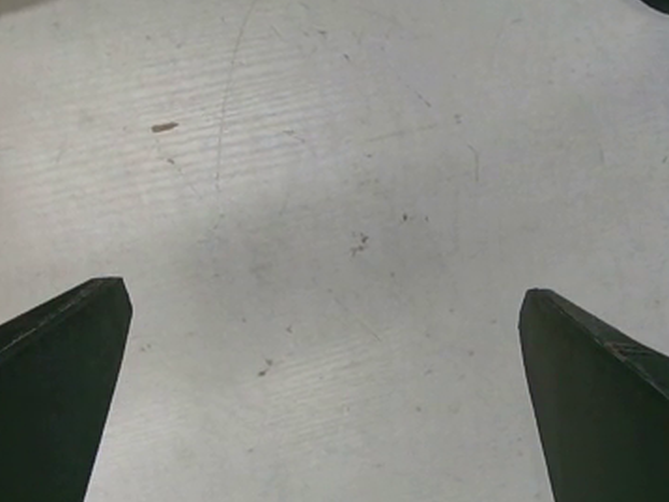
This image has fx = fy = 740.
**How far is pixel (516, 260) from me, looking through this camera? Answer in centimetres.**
38.4 cm

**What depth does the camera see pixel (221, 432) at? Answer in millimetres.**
378 mm

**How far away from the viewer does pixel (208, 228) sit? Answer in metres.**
0.366 m

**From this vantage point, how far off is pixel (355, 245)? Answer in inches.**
14.7 in

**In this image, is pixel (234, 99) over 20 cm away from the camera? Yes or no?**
yes

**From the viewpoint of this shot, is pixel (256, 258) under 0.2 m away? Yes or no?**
no

